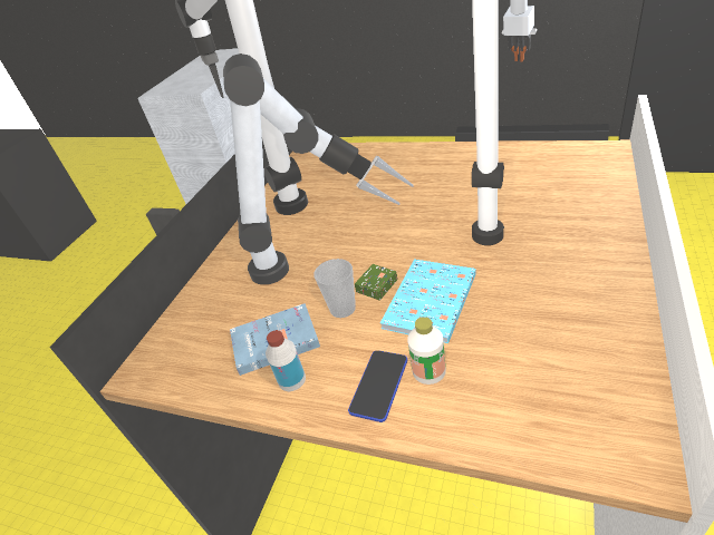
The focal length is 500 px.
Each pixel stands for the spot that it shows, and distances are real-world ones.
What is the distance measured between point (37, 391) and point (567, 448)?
2461 millimetres

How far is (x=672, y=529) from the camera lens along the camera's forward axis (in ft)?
2.55

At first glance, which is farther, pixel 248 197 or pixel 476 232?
pixel 476 232

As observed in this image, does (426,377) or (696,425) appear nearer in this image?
(696,425)

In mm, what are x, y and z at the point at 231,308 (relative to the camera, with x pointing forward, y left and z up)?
(1185, 296, -96)

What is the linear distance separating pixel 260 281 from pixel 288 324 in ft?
0.62

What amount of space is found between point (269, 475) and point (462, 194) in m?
1.19

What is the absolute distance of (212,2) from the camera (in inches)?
49.89

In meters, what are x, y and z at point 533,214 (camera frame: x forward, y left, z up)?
(1.265, -0.446, 0.134)

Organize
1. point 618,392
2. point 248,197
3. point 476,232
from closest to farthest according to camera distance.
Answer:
point 618,392 → point 248,197 → point 476,232

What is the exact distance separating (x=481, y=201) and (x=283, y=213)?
0.58 metres

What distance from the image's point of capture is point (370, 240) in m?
1.30

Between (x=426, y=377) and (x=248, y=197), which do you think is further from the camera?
(x=248, y=197)

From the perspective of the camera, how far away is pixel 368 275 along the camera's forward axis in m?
1.15

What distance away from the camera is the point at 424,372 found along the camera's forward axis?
90.9cm

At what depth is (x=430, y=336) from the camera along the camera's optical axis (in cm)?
87.0

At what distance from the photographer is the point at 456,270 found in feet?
3.70

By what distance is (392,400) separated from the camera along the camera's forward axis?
0.91 m

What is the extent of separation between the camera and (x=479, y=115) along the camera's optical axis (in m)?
1.00

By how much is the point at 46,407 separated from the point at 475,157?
2177 millimetres

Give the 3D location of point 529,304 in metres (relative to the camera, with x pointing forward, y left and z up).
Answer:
(1.037, -0.356, -0.077)

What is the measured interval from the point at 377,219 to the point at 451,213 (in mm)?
197

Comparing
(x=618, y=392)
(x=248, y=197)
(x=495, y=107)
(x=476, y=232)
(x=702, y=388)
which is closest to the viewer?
(x=702, y=388)
